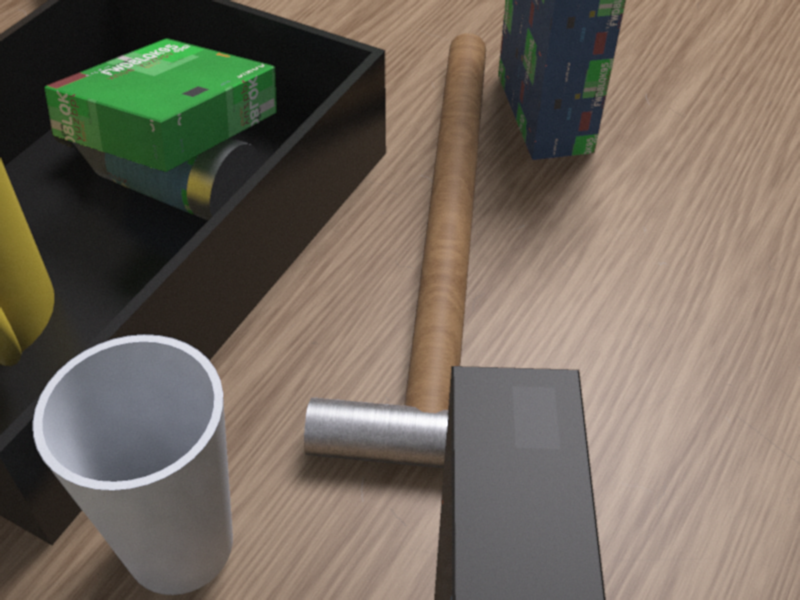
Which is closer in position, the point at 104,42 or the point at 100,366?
the point at 100,366

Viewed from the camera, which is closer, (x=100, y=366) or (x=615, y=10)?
(x=100, y=366)

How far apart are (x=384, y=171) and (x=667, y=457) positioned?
242 mm

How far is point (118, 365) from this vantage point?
14.17 inches

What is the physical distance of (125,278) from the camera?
1.682 ft

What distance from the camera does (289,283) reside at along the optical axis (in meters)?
0.515

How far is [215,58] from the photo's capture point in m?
0.526

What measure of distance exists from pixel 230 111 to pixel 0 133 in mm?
159

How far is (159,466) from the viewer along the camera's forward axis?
0.405m

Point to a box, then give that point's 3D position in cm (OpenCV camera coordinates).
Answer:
[162,103], at (-11.8, -9.8, 47.0)

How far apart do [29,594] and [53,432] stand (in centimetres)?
10.2

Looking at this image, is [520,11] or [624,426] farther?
[520,11]

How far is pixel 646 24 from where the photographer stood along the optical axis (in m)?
0.681

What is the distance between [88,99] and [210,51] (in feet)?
0.293

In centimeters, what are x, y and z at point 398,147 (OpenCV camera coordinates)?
(-0.1, -9.5, 59.0)

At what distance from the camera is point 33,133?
0.584m

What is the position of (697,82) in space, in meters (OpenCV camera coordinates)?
(0.200, -0.146, 0.636)

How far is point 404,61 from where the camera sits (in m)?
0.650
